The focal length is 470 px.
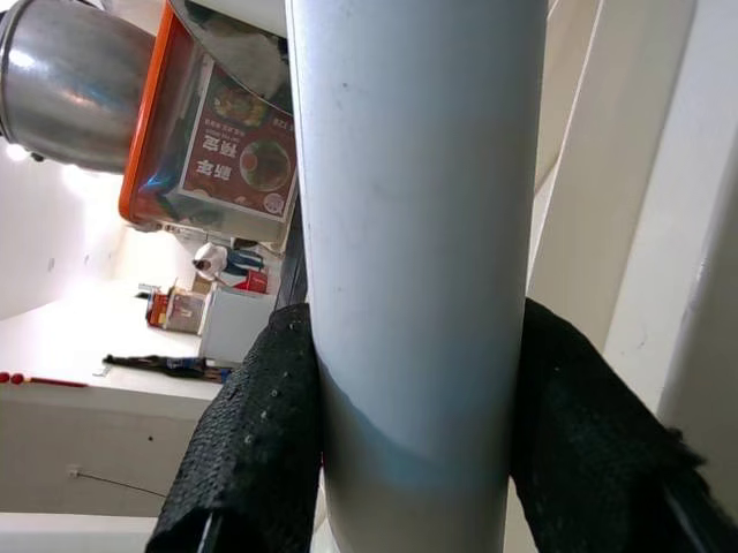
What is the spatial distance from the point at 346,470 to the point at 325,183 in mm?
45

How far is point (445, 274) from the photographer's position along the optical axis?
6.4cm

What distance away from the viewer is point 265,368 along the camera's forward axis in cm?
6.9

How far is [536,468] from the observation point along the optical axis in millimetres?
68

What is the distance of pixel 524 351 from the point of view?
0.075 m

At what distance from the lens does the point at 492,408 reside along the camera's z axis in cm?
7.0

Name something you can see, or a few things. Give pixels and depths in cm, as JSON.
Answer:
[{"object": "tube", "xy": [415, 232], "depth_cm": 6.3}]

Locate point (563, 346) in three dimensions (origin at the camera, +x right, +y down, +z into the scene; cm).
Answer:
(2.8, 1.1, 7.0)

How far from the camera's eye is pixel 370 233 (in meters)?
0.064

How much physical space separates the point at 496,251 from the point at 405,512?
4.3cm

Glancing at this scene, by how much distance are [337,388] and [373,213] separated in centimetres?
2.7

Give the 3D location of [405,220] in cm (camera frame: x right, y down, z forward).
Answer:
(0.4, -0.7, 6.3)

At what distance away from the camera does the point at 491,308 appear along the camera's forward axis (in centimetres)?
6.7

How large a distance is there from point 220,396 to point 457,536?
44 millimetres

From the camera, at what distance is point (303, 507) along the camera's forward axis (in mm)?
64
